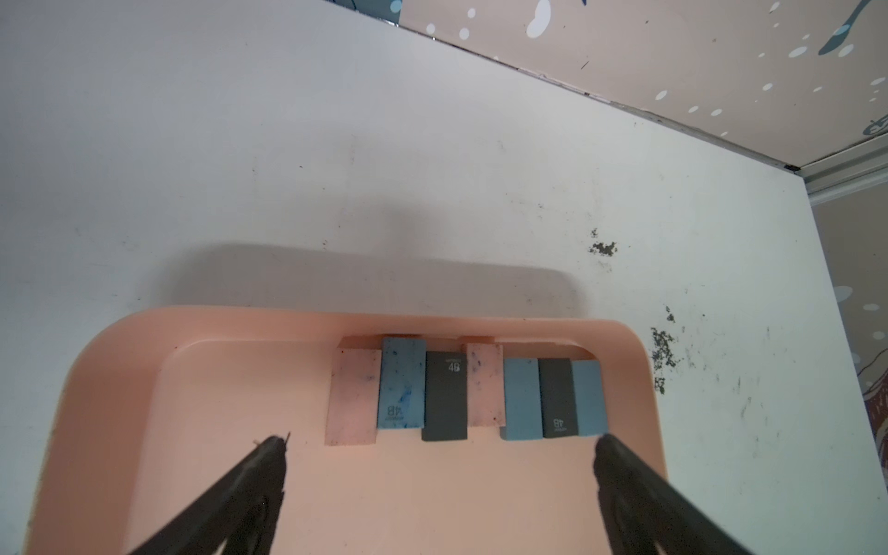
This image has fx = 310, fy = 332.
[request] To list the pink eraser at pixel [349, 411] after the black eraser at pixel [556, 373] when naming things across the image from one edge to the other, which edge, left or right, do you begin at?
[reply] Right.
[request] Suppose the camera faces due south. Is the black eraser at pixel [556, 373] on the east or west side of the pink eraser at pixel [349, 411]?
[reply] West.
